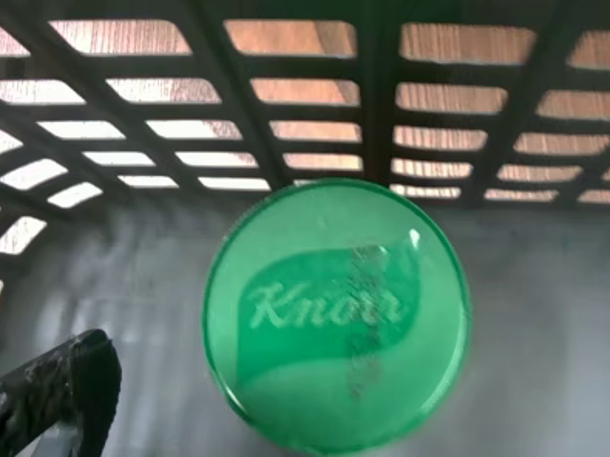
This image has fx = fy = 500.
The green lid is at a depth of 11.8 cm.
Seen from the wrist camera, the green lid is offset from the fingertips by 0.9 cm left.
